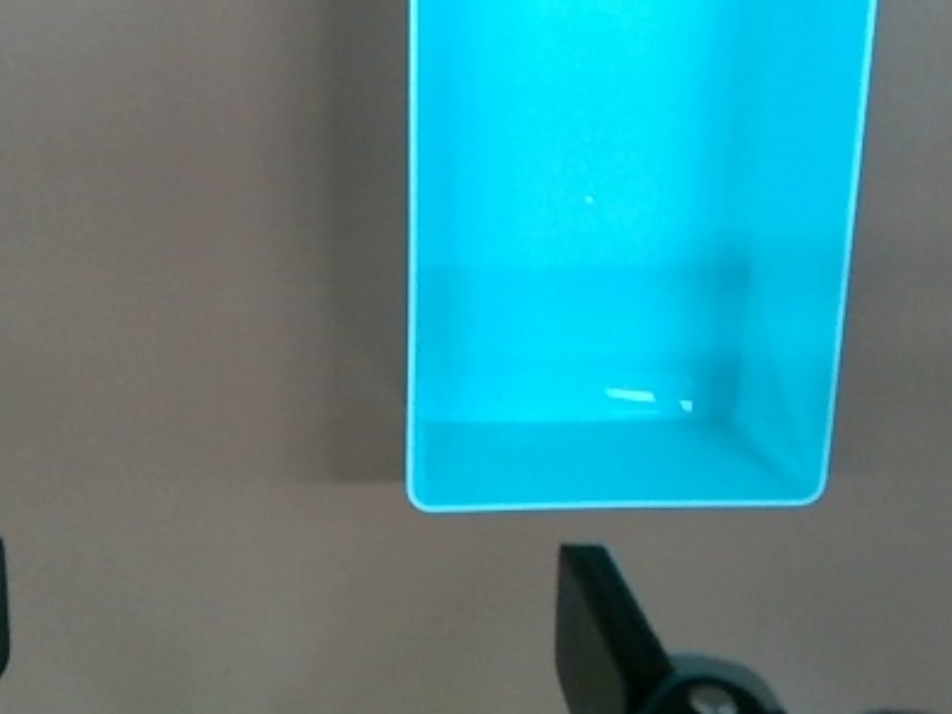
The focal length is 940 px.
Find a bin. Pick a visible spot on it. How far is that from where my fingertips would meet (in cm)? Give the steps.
Where the fingertips would meet: at (291, 564), depth ~ 16.4 cm
Bin: at (625, 222), depth ~ 59.9 cm
Ahead = object depth - fingertip depth = 59.9 - 16.4 = 43.5 cm
Right of the fingertips ~ 18.4 cm
Down from the fingertips ~ -6.0 cm
Distance = sqrt(ahead**2 + right**2 + down**2) = sqrt(43.5**2 + 18.4**2 + (-6.0)**2) = 47.6 cm
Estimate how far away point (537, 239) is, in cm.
60.1
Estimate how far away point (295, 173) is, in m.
0.588
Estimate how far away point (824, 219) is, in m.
0.546
